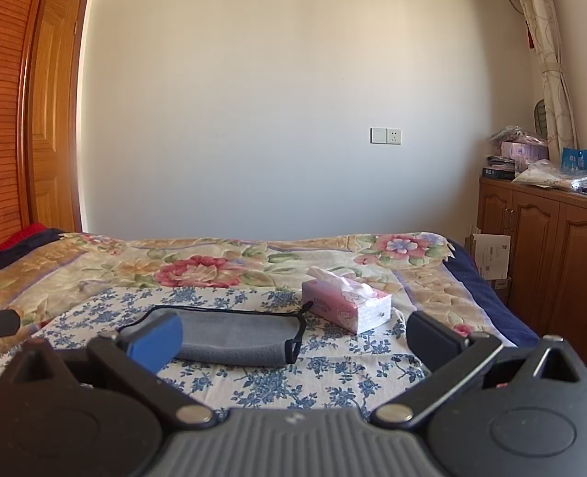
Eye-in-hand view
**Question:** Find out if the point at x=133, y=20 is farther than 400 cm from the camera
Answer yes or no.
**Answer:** No

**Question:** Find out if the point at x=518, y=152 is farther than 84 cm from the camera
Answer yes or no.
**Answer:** Yes

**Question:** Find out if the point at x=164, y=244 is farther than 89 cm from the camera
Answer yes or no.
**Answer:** Yes

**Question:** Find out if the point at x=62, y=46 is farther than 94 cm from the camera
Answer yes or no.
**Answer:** Yes

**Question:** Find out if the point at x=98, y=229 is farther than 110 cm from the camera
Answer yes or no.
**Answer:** Yes

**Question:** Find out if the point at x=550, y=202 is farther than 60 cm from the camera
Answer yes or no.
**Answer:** Yes

